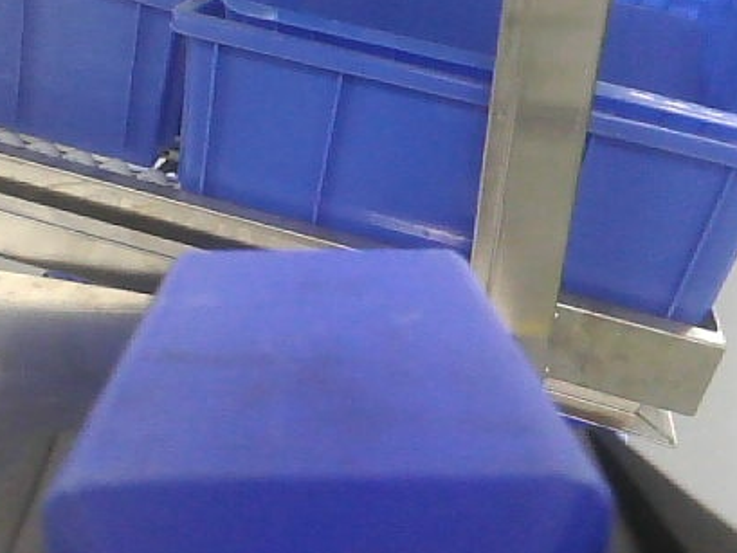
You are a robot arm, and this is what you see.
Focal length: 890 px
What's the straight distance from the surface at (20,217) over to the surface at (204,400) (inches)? 26.6 inches
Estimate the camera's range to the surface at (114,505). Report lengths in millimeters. 70 millimeters
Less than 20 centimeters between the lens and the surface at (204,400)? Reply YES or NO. YES
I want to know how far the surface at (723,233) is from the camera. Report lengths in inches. 27.4 inches
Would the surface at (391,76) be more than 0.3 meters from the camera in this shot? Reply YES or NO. YES
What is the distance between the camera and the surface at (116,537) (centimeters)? 7.0 centimeters
